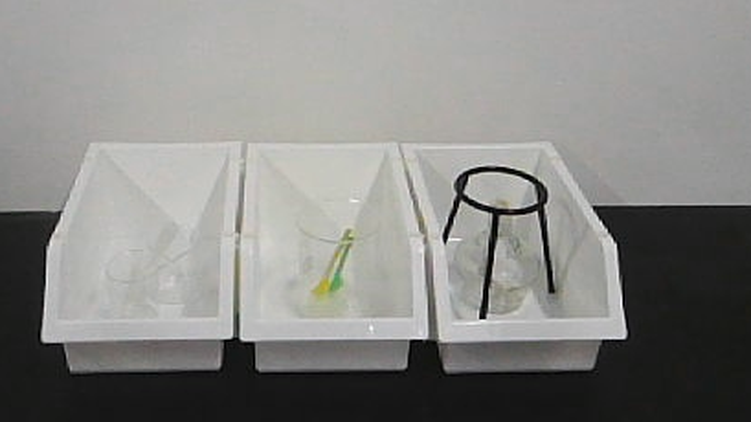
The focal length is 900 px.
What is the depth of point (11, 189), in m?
1.003
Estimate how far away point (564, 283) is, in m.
0.852
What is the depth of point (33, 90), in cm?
95.1
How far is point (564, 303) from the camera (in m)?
0.849
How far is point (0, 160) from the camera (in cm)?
98.8
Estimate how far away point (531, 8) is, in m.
0.923
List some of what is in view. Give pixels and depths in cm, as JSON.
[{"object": "glass flask in right bin", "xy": [515, 285], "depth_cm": 85.8}, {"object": "glassware in left bin", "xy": [138, 281], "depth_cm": 87.5}, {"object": "black wire tripod stand", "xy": [481, 169], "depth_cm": 91.4}, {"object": "beaker in middle bin", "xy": [327, 243], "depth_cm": 93.6}]
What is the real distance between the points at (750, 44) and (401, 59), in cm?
37.1
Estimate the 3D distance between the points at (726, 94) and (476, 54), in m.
0.283
